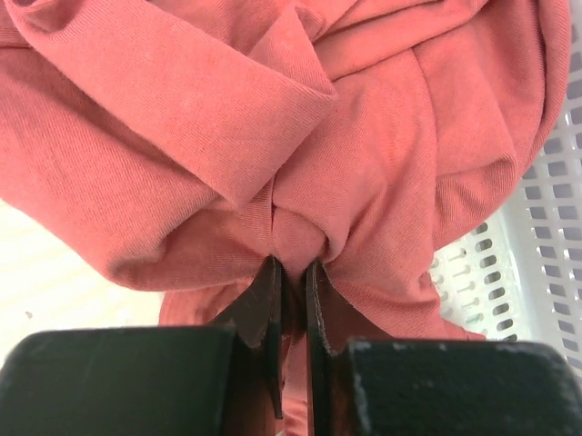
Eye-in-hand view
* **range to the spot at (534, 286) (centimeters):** 19.2
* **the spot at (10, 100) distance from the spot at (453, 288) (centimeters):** 20.8
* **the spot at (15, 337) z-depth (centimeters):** 18.0
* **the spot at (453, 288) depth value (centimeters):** 19.9
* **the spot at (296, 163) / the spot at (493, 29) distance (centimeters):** 9.3
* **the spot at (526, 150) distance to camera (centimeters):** 14.5
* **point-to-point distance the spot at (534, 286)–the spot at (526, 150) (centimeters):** 8.7
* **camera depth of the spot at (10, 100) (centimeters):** 10.0
